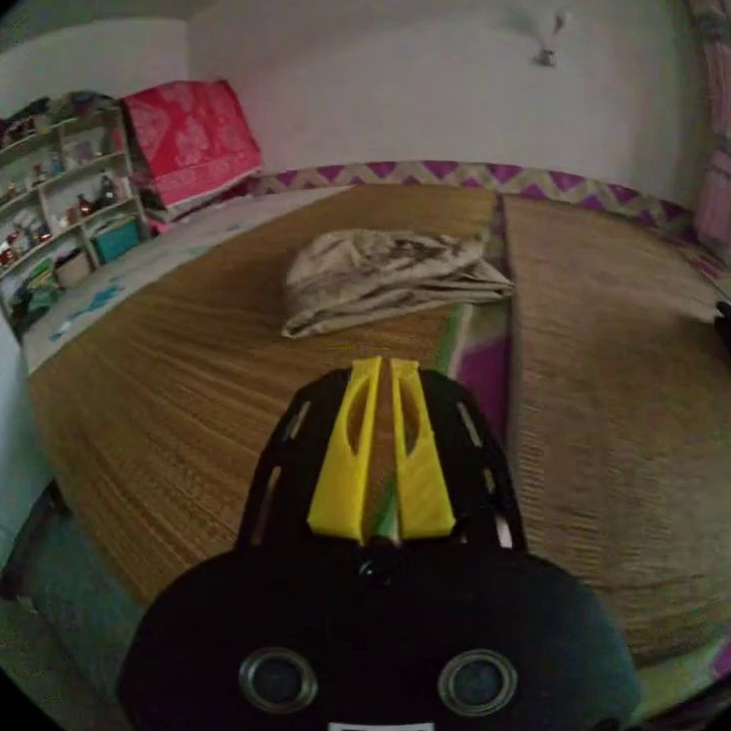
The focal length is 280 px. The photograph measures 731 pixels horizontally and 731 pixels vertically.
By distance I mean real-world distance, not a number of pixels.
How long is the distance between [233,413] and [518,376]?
15.80 inches

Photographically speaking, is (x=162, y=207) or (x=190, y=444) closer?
(x=190, y=444)

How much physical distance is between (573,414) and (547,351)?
0.13m

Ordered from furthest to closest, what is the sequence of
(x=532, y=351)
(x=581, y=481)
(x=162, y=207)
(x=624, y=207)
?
(x=162, y=207) → (x=624, y=207) → (x=532, y=351) → (x=581, y=481)

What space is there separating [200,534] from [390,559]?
0.29m

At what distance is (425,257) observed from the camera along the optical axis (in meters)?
0.51

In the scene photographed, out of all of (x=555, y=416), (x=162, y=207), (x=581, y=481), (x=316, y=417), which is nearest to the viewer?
(x=316, y=417)

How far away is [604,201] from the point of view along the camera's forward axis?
4.095 ft

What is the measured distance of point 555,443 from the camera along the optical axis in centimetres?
28.1

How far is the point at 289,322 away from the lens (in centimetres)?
42.7

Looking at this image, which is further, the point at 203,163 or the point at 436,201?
the point at 203,163

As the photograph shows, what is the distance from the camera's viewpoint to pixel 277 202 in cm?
170.9

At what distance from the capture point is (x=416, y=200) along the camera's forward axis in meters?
1.28

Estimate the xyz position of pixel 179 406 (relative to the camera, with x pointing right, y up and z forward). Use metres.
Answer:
(-0.285, -0.063, 0.381)

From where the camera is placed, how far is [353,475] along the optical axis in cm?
7.4

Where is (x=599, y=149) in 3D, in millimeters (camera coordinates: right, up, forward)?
(1450, 1371, 1058)

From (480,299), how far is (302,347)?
0.34 m

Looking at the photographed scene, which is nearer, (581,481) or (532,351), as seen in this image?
(581,481)

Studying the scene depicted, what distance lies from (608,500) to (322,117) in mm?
2523

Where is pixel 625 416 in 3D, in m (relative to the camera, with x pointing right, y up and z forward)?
(0.354, -0.074, 0.281)

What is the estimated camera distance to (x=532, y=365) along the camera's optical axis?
1.240ft

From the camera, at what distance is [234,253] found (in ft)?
3.02

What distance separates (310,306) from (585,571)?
48.5cm
